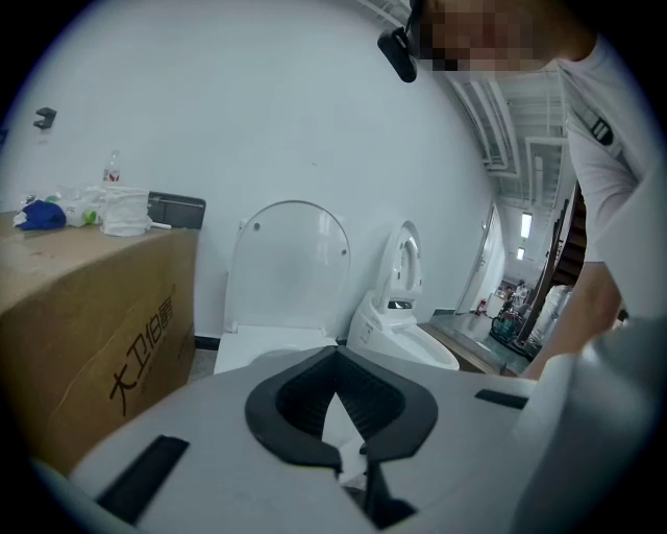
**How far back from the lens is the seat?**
About 14.4 inches from the camera.

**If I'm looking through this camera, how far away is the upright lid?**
17.4 inches, roughly.

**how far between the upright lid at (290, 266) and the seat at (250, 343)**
~9.5 inches

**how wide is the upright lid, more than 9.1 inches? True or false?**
True

